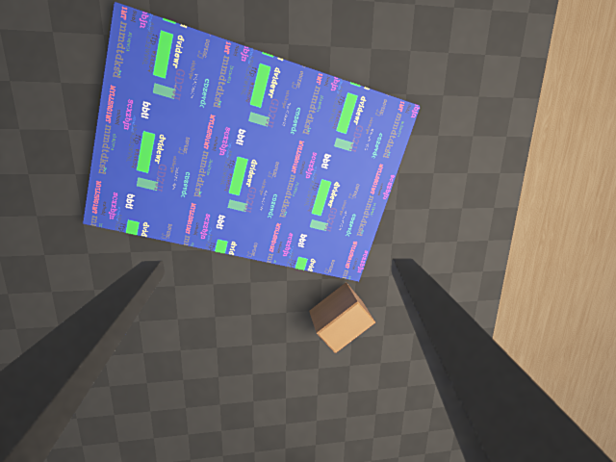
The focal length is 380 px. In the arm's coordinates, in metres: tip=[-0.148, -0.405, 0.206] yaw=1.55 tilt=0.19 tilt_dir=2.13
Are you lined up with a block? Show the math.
Block: at (341, 318)
Spot straight below the gripper: (256, 171)
Error right in the image ≈ 0.066 m
Error up in the image ≈ -0.124 m
Image right, in the arm's axes = (cos(yaw), sin(yaw)) = (cos(1.55), sin(1.55)) = (0.021, 1.000)
Image up, in the arm's axes = (-sin(yaw), cos(yaw)) = (-1.000, 0.021)
Move = error right * image right + error up * image up = 0.066 * (0.021, 1.000) + (-0.124) * (-1.000, 0.021) = (0.125, 0.063) m
Target = tip + move = (-0.148, -0.405) + (0.125, 0.063) = (-0.023, -0.342) m
Length of the move = sqrt(0.125^2 + 0.063^2) = 0.140 m
Lined up (within 0.02 m)? 0.140 >= 0.02, so no
